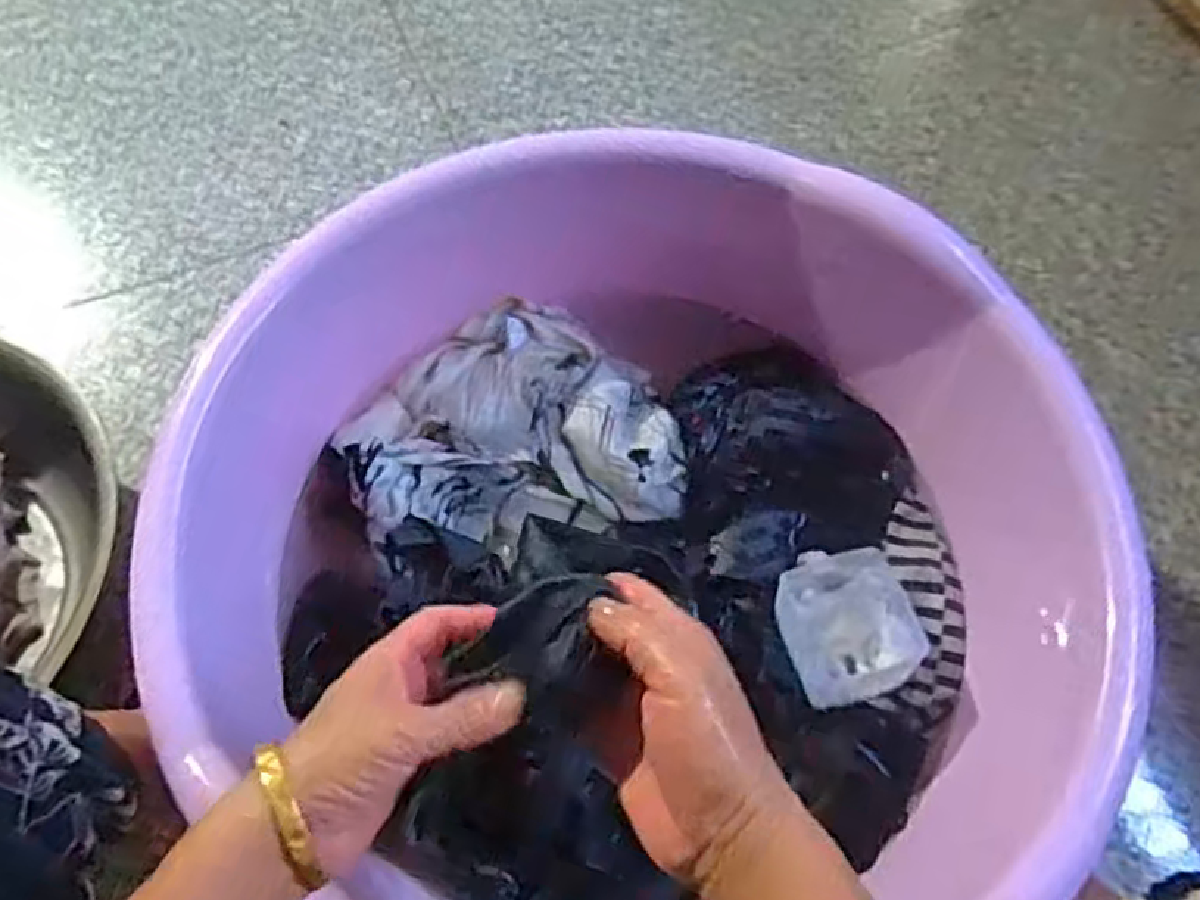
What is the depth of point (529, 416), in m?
0.70
